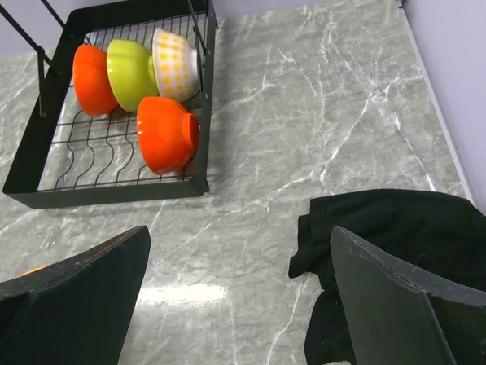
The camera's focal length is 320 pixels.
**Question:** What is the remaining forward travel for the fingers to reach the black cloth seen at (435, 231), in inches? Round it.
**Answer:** 5 inches

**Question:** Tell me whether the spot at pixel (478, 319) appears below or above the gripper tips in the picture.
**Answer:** below

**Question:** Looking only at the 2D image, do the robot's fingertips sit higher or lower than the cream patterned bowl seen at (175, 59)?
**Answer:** lower

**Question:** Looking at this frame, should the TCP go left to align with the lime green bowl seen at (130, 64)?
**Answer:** yes

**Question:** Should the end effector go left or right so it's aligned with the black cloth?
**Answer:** right

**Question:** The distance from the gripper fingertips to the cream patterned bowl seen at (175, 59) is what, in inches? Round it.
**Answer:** 15 inches

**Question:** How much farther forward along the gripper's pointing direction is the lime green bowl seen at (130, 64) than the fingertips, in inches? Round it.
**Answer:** 15 inches

